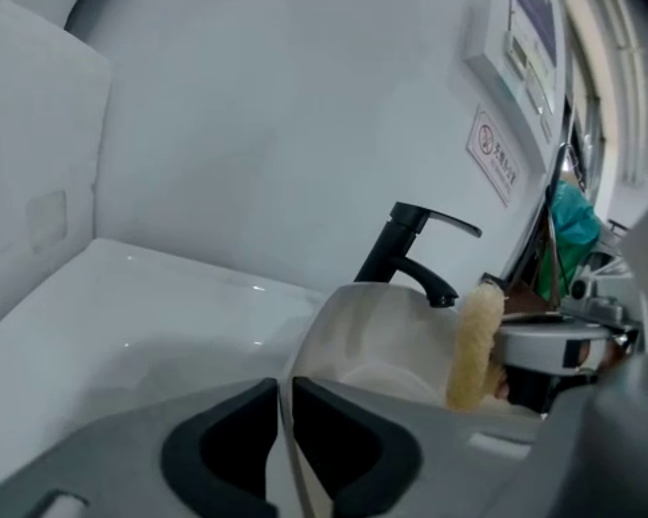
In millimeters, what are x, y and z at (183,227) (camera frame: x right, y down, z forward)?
(-185, -48, 230)

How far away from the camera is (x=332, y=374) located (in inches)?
7.50

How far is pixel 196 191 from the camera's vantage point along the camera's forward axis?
222 mm

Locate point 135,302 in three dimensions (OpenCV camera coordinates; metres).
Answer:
(-0.167, 0.036, 0.130)

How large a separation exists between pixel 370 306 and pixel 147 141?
0.341 m

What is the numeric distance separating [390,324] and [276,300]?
0.152 metres

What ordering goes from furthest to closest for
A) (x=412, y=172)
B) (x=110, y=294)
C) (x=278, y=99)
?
1. (x=412, y=172)
2. (x=278, y=99)
3. (x=110, y=294)

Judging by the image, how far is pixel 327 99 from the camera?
0.793ft

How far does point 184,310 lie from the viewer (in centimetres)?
15.8

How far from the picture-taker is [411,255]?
1.320 ft

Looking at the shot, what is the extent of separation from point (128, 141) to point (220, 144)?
0.120m

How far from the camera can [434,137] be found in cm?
32.3

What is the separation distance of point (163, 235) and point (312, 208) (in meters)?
0.214

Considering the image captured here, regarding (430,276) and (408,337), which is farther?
(408,337)

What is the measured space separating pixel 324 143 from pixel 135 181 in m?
0.254

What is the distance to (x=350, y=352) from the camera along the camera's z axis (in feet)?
0.718

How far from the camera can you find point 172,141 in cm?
18.8

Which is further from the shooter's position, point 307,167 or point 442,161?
point 442,161

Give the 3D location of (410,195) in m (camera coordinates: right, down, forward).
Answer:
(0.151, -0.112, 0.347)

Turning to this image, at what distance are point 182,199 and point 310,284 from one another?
232 millimetres

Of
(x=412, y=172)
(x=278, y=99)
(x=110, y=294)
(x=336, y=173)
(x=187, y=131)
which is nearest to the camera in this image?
(x=110, y=294)

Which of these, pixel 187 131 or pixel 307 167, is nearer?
pixel 187 131

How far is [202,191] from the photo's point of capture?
0.737 feet
